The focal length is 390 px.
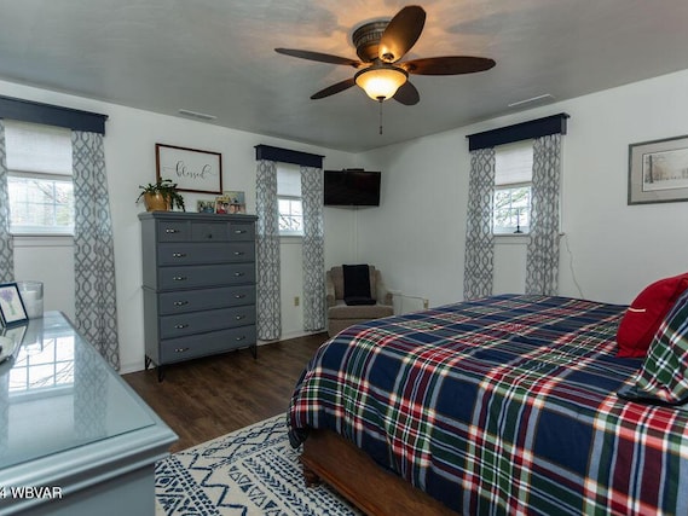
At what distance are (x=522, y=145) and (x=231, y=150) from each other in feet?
9.84

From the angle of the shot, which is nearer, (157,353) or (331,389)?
(331,389)

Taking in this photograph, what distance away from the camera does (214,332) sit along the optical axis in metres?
3.69

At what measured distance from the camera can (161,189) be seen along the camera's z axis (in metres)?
3.57

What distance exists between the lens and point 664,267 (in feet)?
9.70

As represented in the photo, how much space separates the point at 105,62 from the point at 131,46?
0.37 m

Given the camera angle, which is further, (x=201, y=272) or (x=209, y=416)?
(x=201, y=272)

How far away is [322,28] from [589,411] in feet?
7.36

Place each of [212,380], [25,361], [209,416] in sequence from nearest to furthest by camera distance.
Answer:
[25,361]
[209,416]
[212,380]

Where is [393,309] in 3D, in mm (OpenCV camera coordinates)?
(595, 622, 4655)

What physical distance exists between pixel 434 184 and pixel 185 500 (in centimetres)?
377

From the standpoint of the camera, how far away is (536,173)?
356 cm

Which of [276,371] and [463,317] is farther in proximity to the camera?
[276,371]

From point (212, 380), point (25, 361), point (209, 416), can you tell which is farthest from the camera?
point (212, 380)

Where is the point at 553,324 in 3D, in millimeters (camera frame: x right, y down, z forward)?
(1089, 346, 2017)

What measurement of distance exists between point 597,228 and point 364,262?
2.87 metres

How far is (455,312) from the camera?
2299 mm

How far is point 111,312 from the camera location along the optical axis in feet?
11.4

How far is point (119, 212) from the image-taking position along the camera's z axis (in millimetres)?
3583

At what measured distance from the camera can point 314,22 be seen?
85.6 inches

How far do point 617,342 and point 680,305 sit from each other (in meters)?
0.40

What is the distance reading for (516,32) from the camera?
228 centimetres

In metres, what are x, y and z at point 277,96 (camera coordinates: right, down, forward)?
(-0.56, -1.36, 3.28)
